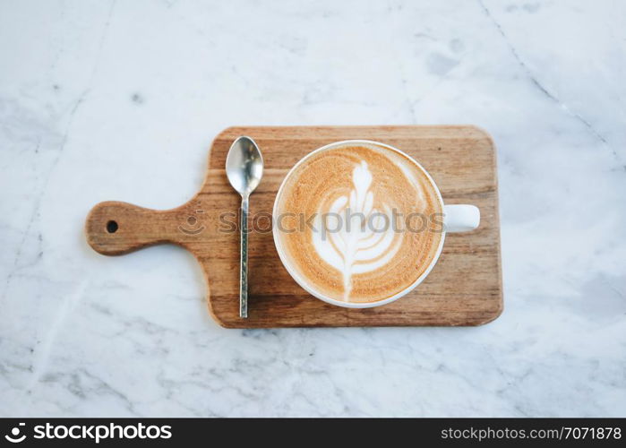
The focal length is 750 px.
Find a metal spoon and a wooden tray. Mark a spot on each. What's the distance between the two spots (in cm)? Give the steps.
Metal spoon: at (244, 185), depth: about 56.1 cm
Wooden tray: at (268, 276), depth: about 55.9 cm
Offset in the image plane: about 7.0 cm
Depth offset = 56.1 - 55.9 = 0.2 cm
Distance = sqrt(offset in the image plane^2 + depth offset^2) = sqrt(7.0^2 + 0.2^2) = 7.0 cm
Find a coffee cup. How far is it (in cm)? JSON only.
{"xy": [362, 222], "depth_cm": 51.1}
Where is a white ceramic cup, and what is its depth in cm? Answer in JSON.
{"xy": [450, 226], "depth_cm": 50.9}
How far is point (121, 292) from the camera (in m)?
0.59
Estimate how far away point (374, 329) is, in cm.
57.9
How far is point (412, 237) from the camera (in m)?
0.51
